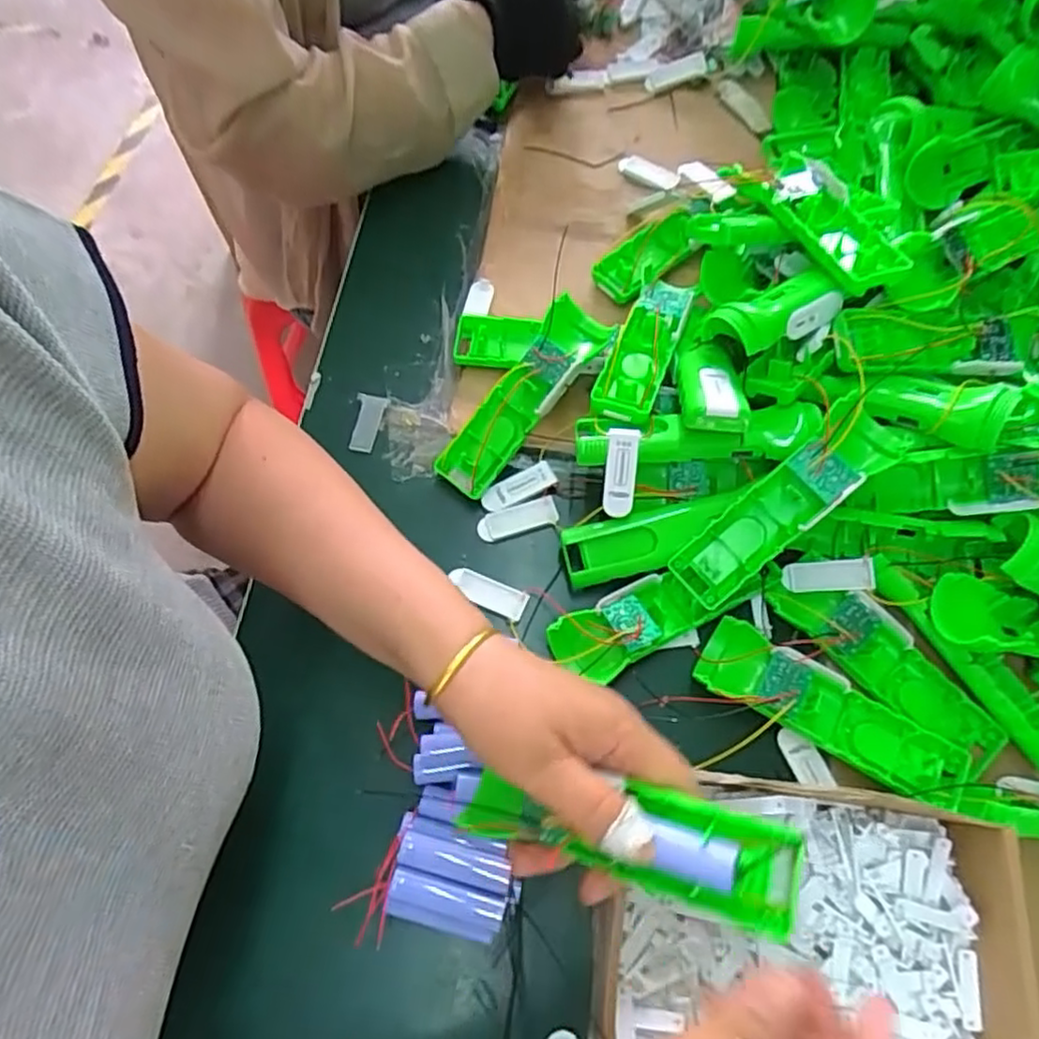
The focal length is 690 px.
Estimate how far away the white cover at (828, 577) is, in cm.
46.4
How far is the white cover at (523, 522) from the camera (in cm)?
49.9
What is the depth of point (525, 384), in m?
0.488
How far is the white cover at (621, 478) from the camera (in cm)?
46.3
